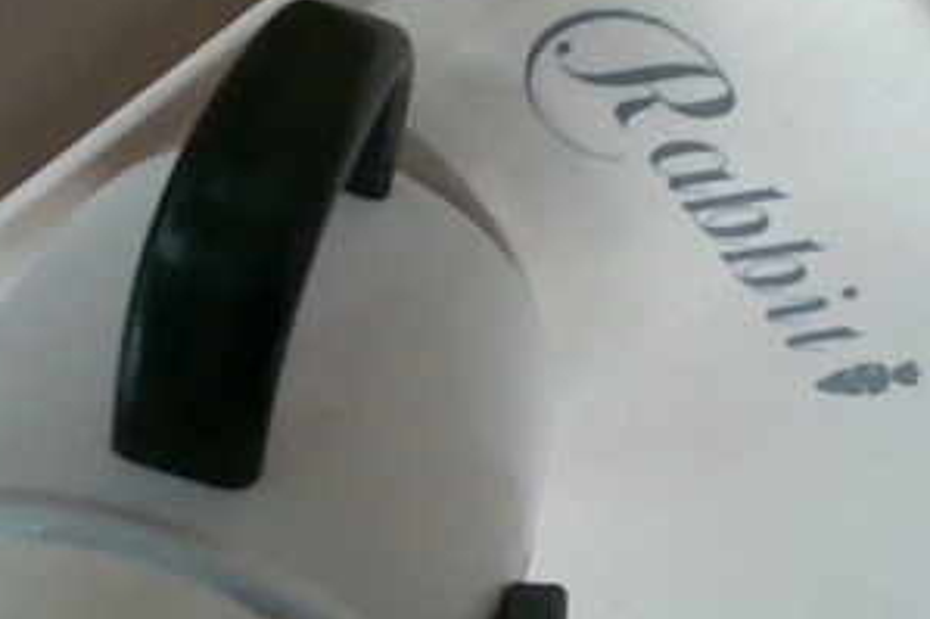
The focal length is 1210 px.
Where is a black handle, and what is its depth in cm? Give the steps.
Location: (306, 119)
Opposite edges: (151, 465), (355, 15)
Size in pixels = sqrt((355 - 151)^2 + (465 - 15)^2) = 494 px
Physical size ≈ 5.3 cm
Depth = focal length * physical size / size in pixels = 1210 * 5.3 / 494 = 13.0 cm
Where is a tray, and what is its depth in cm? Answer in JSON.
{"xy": [900, 508], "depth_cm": 22.4}
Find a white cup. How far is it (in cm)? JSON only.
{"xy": [415, 359], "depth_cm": 15.4}
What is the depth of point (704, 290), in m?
0.203
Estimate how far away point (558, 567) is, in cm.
24.0
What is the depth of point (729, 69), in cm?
18.1
